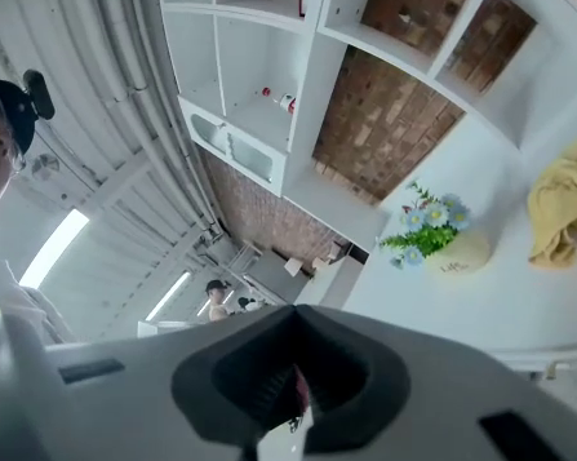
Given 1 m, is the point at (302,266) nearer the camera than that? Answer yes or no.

No.

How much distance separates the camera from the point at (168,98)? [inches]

~49.6 in.

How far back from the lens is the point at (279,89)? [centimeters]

~71.3 cm.

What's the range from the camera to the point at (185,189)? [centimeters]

~233.3 cm.

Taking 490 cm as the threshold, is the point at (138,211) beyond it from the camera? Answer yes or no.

No.

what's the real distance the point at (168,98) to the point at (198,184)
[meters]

~1.130 m.

